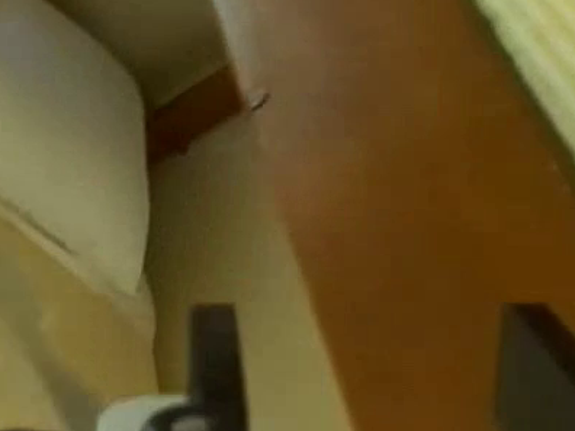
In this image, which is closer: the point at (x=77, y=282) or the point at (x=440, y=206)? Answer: The point at (x=440, y=206) is the nearer one.
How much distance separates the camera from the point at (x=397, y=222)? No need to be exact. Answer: 361 mm, roughly.
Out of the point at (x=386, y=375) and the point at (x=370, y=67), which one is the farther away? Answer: It's the point at (x=370, y=67).
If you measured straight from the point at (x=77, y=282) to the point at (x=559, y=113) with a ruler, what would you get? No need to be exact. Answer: Around 1257 mm, point to point.
